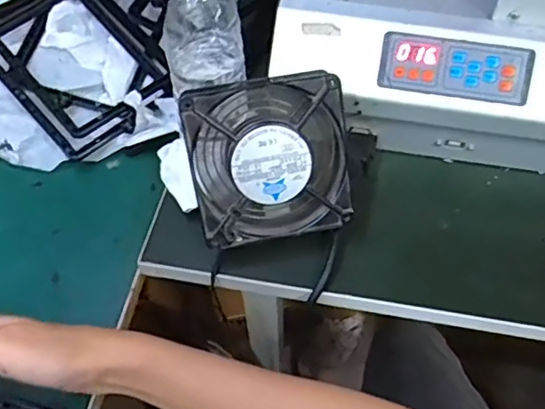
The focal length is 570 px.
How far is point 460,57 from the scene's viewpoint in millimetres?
437

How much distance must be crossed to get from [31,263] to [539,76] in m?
0.43

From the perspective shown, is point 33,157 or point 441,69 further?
point 33,157

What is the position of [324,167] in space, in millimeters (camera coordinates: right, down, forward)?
(45, -31, 477)

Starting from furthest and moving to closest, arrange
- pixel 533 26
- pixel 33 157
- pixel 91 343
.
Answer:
pixel 33 157 → pixel 533 26 → pixel 91 343

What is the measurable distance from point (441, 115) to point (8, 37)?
0.43 meters

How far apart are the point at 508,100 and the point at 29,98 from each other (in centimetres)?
42.0

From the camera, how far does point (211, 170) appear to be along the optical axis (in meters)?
0.47

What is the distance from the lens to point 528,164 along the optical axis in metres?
0.50

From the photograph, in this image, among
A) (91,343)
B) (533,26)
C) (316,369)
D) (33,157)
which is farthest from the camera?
(316,369)

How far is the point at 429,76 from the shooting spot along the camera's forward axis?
0.44 metres

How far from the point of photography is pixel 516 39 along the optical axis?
0.43 metres

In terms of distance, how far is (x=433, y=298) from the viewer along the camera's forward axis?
0.44 metres

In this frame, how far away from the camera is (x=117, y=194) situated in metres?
0.53

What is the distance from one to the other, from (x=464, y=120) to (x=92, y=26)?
383mm

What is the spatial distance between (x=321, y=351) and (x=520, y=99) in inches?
34.07

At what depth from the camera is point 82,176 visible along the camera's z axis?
1.761 feet

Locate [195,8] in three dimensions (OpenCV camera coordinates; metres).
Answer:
(-0.054, -0.142, 0.423)

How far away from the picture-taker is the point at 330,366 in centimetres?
119.6

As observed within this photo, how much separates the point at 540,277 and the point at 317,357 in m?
0.80

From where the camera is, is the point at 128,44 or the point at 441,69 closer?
the point at 441,69

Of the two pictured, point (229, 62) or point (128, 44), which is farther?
point (128, 44)

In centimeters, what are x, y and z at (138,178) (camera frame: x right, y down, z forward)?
(-12.1, -2.4, 53.5)
